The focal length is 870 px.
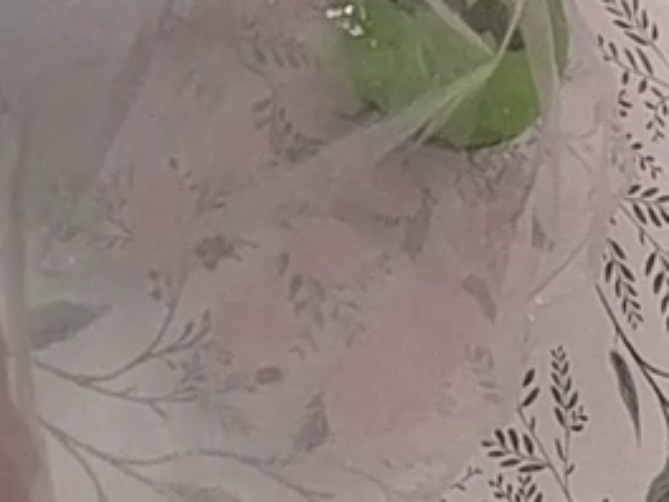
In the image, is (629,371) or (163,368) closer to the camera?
(163,368)

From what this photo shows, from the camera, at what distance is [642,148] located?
38.0cm

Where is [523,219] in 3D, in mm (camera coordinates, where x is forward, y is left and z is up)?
(342, -76, 12)

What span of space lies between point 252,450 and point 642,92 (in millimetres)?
243

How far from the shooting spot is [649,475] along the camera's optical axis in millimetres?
348

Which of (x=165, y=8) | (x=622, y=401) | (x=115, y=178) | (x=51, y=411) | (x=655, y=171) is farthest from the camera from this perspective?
(x=655, y=171)

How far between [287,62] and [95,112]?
7.5 cm

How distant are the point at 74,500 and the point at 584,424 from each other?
199 mm

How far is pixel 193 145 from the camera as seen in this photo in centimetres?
29.5

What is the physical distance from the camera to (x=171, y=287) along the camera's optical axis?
282 millimetres

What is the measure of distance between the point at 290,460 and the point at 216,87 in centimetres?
13.3

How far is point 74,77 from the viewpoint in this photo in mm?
286

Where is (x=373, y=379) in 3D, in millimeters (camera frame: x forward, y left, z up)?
(305, -14, -45)

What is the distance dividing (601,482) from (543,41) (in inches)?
7.20

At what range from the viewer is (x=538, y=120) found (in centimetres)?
35.0

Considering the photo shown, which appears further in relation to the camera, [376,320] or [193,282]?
[376,320]

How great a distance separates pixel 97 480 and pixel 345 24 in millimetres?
190

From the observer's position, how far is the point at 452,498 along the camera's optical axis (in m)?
0.312

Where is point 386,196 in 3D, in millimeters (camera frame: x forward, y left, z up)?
(318, -19, 20)

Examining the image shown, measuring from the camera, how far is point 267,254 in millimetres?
297

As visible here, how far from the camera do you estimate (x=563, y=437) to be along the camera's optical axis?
33.4 cm

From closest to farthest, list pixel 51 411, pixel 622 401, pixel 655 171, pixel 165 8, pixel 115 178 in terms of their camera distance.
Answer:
pixel 51 411, pixel 115 178, pixel 165 8, pixel 622 401, pixel 655 171
